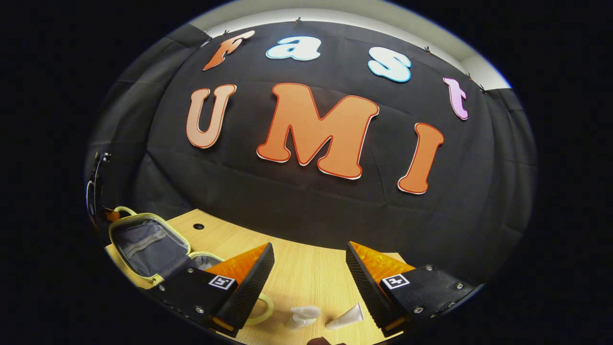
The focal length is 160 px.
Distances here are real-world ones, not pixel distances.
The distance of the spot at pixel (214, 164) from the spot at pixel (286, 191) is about 13.4 inches.
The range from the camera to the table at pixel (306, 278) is 18.2 inches.
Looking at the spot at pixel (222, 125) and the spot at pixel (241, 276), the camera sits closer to the spot at pixel (241, 276).
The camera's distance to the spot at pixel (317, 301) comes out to 13.9 inches.
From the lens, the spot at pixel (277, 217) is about 24.4 inches away.
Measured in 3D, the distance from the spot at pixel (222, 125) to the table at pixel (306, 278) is 28.2 inches.
